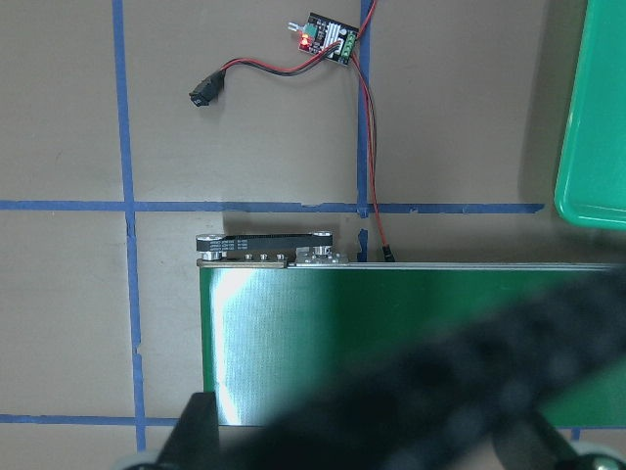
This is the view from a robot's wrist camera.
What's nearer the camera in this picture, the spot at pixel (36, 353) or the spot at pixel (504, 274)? The spot at pixel (504, 274) is closer to the camera.
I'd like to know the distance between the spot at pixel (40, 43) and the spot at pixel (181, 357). That's roughly 34.7 centimeters.
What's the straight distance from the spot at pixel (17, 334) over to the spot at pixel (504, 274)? Best guess: 50.1 centimeters.
